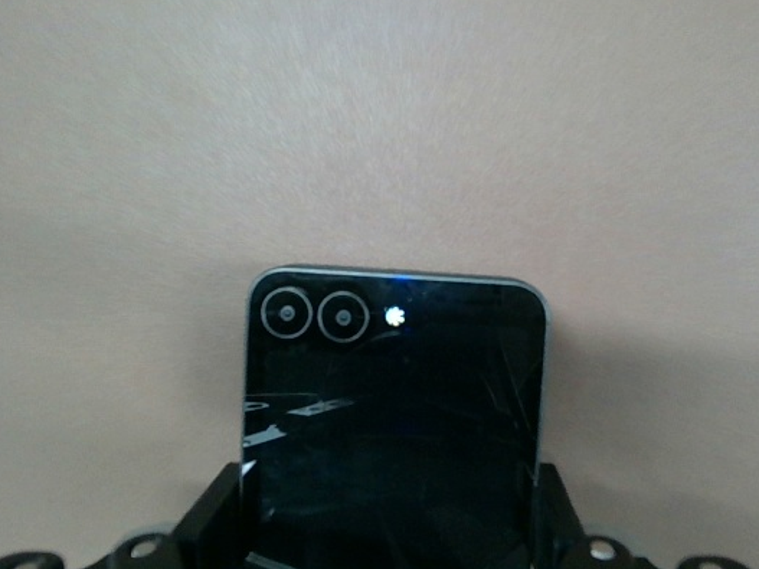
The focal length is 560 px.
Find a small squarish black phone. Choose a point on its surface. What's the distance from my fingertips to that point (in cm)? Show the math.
Where the fingertips would meet: at (394, 486), depth ≈ 16.4 cm
Small squarish black phone: at (393, 382), depth ≈ 13.5 cm
Forward = object depth − fingertip depth = 13.5 − 16.4 = -2.9 cm
Right of the fingertips ≈ 0.2 cm
Down from the fingertips ≈ -3.6 cm
Total distance = √(forward² + right² + down²) = √((-2.9)² + 0.2² + (-3.6)²) = 4.6 cm
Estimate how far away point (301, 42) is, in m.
0.162
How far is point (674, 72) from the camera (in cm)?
16.3
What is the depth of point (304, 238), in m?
0.166
